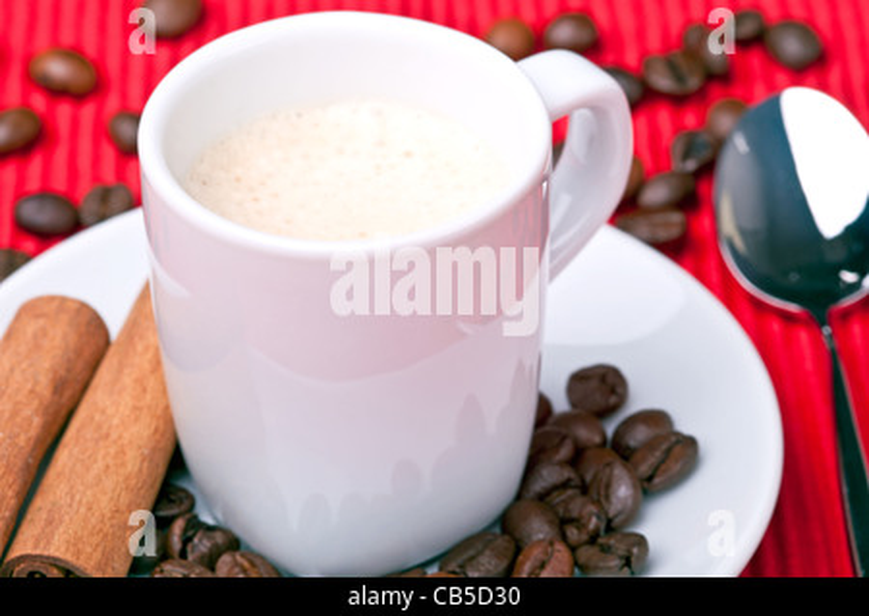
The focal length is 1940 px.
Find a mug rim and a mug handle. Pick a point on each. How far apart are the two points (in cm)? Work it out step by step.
Mug rim: pixel (325, 246), depth ≈ 26.2 cm
Mug handle: pixel (582, 147), depth ≈ 31.1 cm
Difference in the image plane ≈ 4.2 cm
Depth difference = 31.1 - 26.2 = 4.9 cm
Distance = √(difference in the image plane² + depth difference²) = √(4.2² + 4.9²) = 6.5 cm
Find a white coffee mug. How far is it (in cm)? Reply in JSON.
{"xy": [387, 371], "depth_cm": 27.7}
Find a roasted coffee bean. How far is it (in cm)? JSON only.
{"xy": [481, 557], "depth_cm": 30.7}
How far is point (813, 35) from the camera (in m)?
0.440
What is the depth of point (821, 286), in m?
0.371
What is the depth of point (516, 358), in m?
0.293
